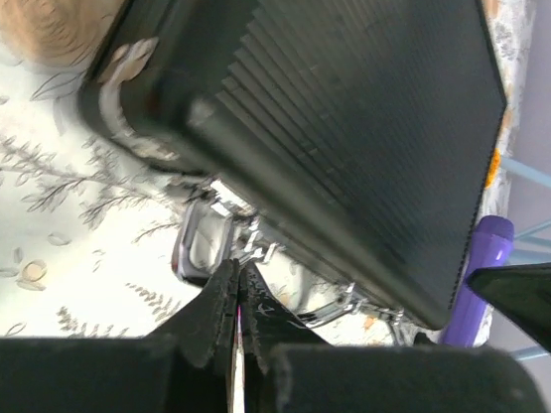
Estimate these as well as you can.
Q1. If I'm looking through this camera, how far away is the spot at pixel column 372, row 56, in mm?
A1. Approximately 187mm.

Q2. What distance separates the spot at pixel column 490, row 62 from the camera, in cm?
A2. Maybe 32cm.

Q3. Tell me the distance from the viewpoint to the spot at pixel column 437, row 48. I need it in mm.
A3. It's 241mm away.

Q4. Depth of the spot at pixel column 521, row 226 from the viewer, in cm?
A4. 72cm from the camera.

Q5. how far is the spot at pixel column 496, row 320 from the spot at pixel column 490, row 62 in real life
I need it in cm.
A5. About 59cm.

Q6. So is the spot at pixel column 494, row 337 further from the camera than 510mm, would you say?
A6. yes

